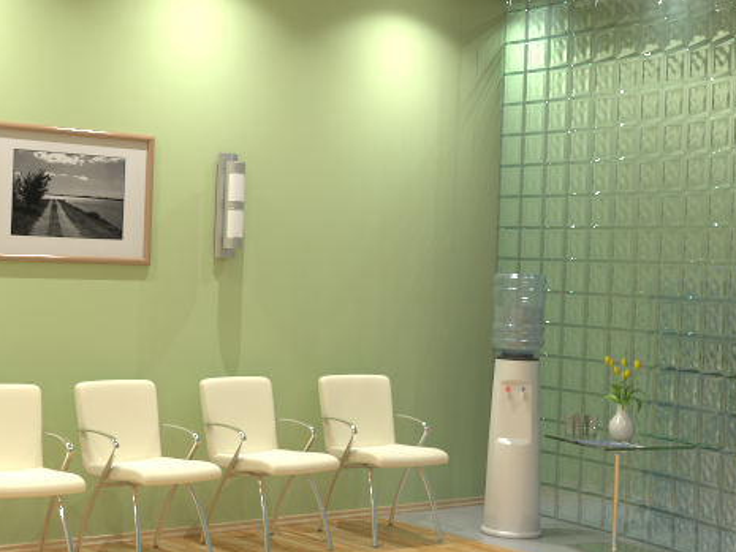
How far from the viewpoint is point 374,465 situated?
8.01m

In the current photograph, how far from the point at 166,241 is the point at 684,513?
3.20 meters

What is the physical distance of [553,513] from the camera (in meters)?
8.78

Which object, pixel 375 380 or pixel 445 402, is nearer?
pixel 375 380

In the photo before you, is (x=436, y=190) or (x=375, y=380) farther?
(x=436, y=190)

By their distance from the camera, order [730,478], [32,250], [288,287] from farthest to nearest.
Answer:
[288,287]
[730,478]
[32,250]

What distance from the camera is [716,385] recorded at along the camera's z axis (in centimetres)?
764

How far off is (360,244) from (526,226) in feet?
3.93

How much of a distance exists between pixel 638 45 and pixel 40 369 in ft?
12.8

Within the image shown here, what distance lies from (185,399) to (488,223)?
2.54 metres

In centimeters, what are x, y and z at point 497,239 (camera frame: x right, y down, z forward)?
(84, -24, 922)

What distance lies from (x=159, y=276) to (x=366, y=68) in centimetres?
192

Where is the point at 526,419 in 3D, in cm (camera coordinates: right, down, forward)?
(90, 82, 811)

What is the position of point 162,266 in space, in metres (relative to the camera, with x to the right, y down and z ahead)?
(-1.12, -0.05, 7.55)

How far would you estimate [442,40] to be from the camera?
8.86 m

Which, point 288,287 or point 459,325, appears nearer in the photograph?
point 288,287

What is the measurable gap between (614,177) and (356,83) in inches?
64.1

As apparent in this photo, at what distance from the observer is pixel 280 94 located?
26.4 ft

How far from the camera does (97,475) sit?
22.7 ft

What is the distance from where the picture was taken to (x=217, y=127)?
25.5 ft

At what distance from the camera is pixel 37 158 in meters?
7.03

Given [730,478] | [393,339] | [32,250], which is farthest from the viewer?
[393,339]

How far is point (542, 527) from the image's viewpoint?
334 inches
